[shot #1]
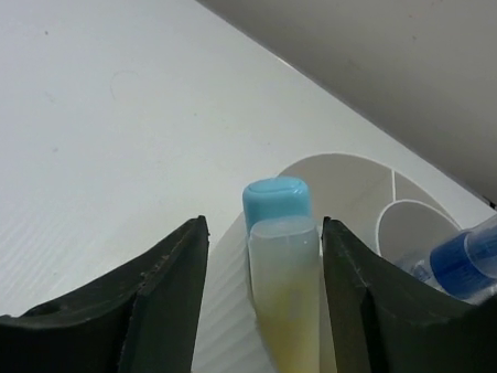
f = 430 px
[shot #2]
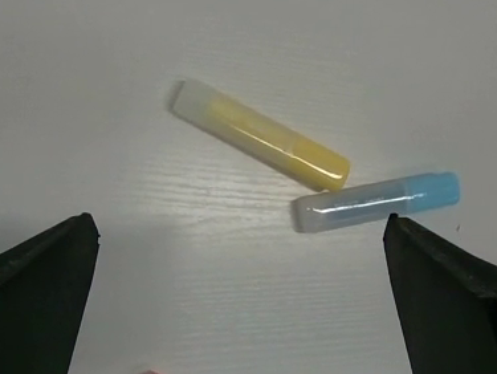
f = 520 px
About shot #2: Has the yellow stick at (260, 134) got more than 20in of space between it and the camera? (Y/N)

N.

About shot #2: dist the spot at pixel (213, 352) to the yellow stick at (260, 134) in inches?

5.3in.

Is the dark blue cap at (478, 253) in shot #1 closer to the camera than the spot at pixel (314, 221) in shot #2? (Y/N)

Y.

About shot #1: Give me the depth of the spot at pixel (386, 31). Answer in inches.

17.2in.

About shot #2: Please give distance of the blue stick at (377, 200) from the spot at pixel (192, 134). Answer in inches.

5.1in.

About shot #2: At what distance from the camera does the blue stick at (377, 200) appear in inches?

13.5in.

